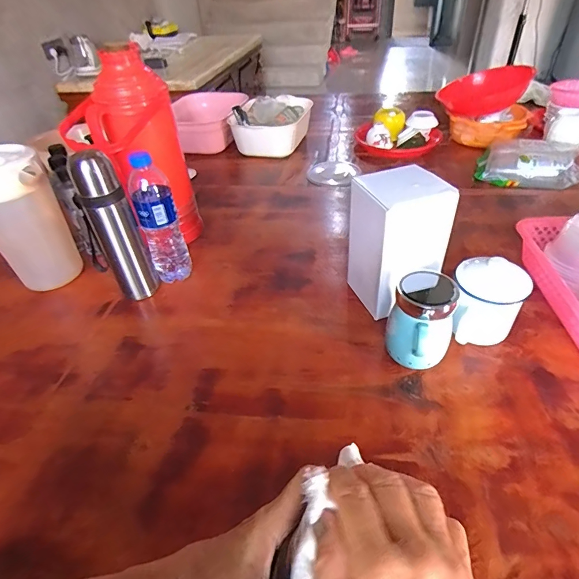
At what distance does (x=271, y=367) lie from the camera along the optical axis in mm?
561

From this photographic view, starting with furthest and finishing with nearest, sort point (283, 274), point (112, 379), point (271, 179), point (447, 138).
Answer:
1. point (447, 138)
2. point (271, 179)
3. point (283, 274)
4. point (112, 379)

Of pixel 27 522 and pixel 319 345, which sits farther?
pixel 319 345

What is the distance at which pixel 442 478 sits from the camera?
0.43 metres

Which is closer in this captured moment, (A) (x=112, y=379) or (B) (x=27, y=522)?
(B) (x=27, y=522)

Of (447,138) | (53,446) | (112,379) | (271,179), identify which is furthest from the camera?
(447,138)

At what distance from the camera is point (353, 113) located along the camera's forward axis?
1.55 meters

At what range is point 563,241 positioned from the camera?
2.020 feet

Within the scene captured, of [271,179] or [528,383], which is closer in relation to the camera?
[528,383]

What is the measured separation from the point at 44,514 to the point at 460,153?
1252 mm

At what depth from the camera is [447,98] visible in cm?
113.5

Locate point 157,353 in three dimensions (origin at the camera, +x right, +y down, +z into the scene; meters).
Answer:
(-0.201, 0.097, 0.603)

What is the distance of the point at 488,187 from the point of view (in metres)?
0.95

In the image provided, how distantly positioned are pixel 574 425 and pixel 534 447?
2.51 inches

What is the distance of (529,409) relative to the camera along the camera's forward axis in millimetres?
485

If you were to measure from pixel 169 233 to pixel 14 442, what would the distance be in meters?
0.37

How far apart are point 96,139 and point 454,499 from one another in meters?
0.74

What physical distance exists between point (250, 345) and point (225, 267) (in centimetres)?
21.5

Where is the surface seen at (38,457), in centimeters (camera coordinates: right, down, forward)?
(-30.4, 20.4, 48.2)

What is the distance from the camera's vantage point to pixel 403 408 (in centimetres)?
49.9

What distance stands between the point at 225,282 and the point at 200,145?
69.3cm

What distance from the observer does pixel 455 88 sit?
1162 mm

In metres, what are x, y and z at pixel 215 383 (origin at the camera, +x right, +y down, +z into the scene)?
(-0.103, 0.130, 0.547)
